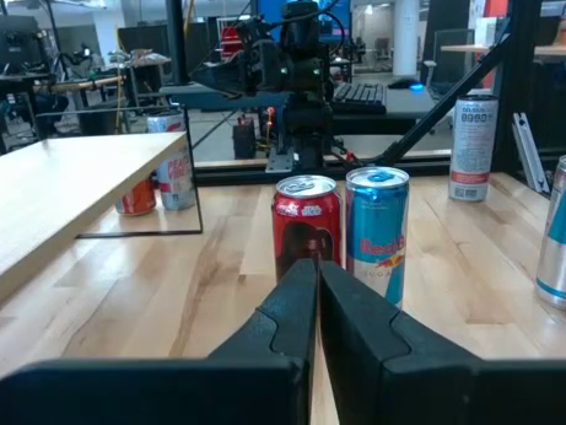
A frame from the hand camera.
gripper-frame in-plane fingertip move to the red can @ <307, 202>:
Right: 12 mm, down: 55 mm.
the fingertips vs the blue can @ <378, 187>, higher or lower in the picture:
Lower.
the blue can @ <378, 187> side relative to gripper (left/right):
Right.
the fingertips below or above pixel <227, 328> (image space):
Above.
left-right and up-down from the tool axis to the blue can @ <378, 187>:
Right: 67 mm, down: 37 mm.
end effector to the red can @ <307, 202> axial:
221 mm.
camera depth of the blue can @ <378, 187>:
315 mm.
